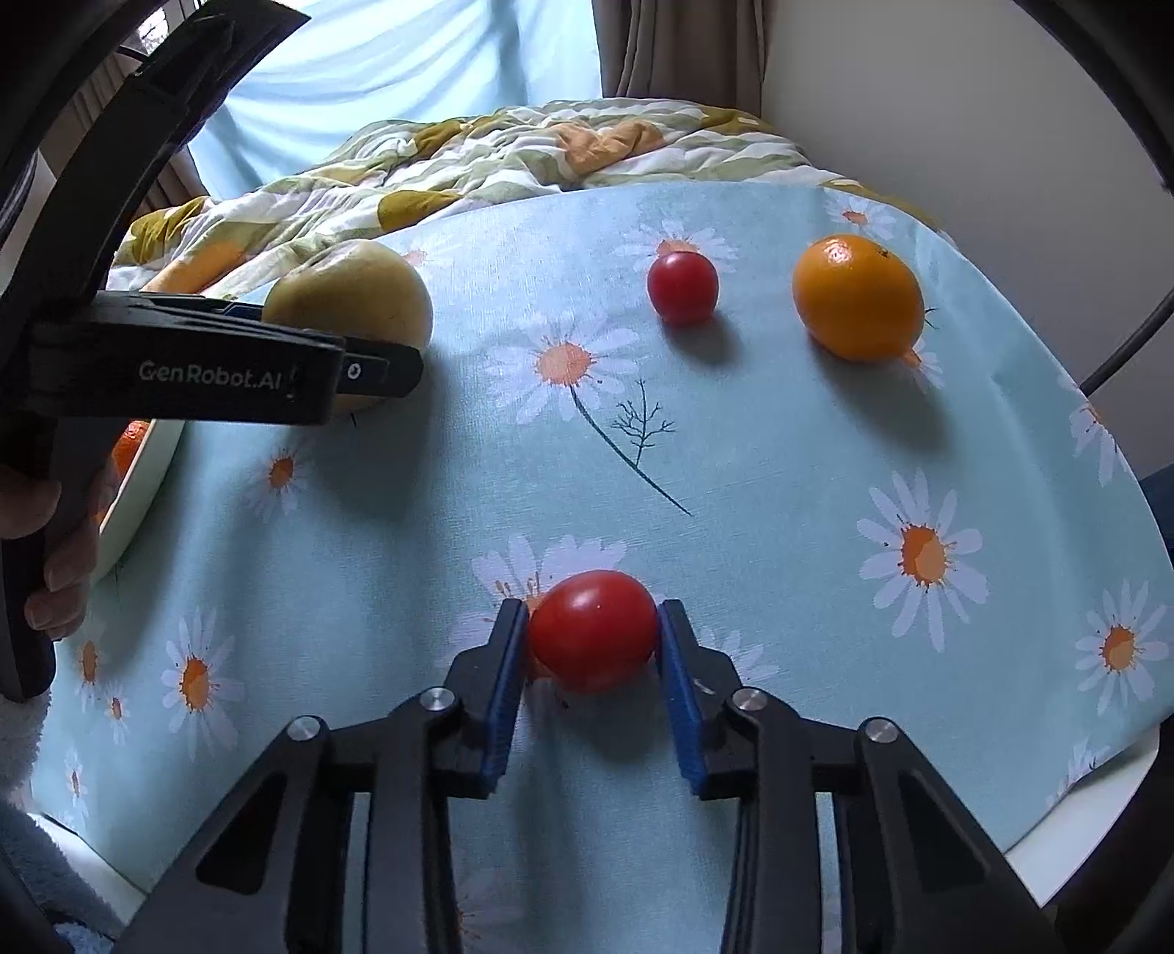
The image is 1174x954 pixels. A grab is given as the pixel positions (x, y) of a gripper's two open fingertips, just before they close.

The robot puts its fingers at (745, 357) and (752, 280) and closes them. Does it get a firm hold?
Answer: No

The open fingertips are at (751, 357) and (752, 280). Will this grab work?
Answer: No

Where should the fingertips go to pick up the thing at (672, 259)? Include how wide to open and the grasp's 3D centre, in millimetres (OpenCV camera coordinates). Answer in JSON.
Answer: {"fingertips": [[620, 295], [741, 312]], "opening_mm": 52, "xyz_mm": [39, -84, 175]}

